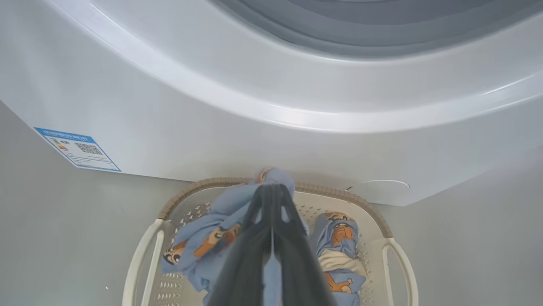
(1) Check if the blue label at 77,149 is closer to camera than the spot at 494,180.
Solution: Yep
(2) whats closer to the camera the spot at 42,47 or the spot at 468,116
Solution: spot at 42,47
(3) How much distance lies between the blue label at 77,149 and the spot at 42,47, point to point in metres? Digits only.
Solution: 0.178
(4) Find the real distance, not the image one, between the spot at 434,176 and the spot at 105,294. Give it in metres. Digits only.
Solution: 0.481
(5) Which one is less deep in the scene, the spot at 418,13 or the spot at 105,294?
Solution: spot at 418,13
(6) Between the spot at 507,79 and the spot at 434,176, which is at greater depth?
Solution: spot at 434,176
